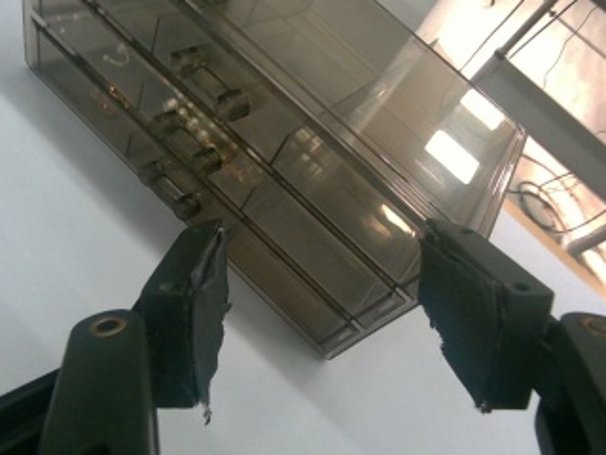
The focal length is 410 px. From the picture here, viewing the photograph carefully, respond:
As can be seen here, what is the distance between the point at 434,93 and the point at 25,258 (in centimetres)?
21.3

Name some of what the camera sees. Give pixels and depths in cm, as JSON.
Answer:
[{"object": "box", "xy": [267, 143], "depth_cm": 16.5}]

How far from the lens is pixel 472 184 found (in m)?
0.18

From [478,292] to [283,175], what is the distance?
106 mm

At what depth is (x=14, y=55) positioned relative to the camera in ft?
0.75

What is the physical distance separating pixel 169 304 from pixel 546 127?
179.7 cm

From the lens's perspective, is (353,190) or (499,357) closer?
(499,357)

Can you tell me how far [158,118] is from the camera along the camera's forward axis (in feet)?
0.59

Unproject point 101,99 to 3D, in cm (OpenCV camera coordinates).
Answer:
(-10.3, -6.5, 20.6)

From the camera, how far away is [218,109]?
6.03 inches

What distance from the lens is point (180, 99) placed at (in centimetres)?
17.8

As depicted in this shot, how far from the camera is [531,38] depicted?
1.54 meters

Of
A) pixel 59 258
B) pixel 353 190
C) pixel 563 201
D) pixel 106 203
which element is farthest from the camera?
pixel 563 201

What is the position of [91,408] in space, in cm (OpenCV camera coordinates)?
(-2.6, 2.3, 5.0)

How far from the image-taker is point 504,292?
0.235 ft

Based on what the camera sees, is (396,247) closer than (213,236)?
No

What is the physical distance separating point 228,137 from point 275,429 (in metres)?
0.13

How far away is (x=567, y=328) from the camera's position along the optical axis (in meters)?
0.07
